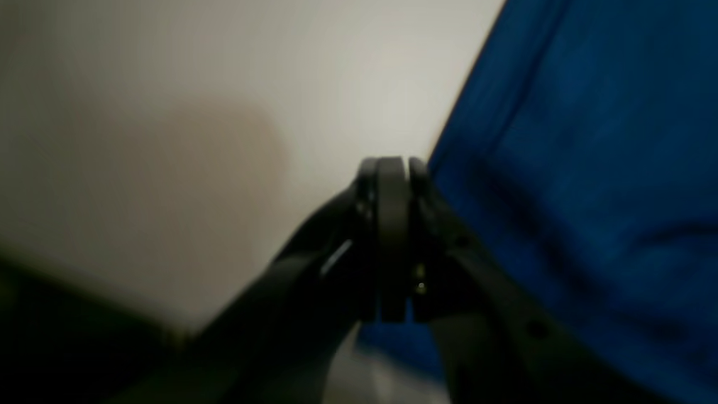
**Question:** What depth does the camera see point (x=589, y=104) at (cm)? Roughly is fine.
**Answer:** Approximately 16 centimetres.

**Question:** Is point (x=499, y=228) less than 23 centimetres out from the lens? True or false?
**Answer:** True.

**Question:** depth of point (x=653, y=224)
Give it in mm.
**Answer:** Approximately 146 millimetres.

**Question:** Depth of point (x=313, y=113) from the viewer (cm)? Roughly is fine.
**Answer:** Approximately 19 centimetres.

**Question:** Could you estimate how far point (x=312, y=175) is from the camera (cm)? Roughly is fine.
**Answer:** Approximately 18 centimetres.

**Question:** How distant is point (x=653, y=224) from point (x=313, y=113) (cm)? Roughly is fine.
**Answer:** Approximately 15 centimetres.

